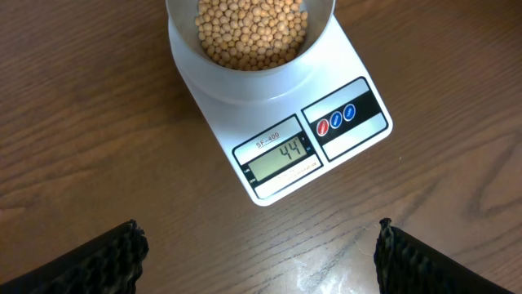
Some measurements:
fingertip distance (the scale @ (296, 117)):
16 cm
